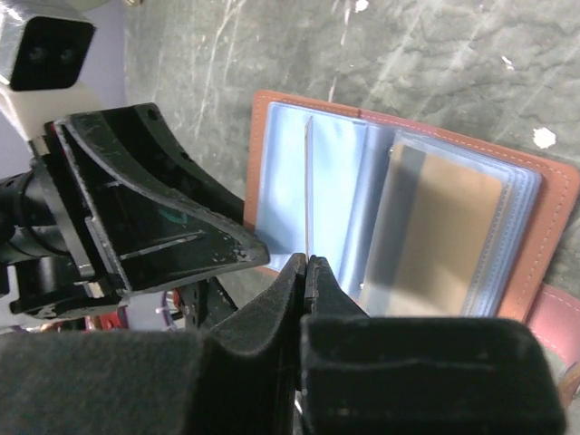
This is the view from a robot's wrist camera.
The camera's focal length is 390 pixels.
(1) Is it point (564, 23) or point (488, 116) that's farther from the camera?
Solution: point (488, 116)
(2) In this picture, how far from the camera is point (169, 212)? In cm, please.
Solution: 21.7
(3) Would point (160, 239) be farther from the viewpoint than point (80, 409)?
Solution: Yep.
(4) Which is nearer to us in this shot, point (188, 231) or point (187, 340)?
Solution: point (187, 340)
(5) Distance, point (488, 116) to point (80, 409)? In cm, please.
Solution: 15.2
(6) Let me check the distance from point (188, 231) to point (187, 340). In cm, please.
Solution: 18.9
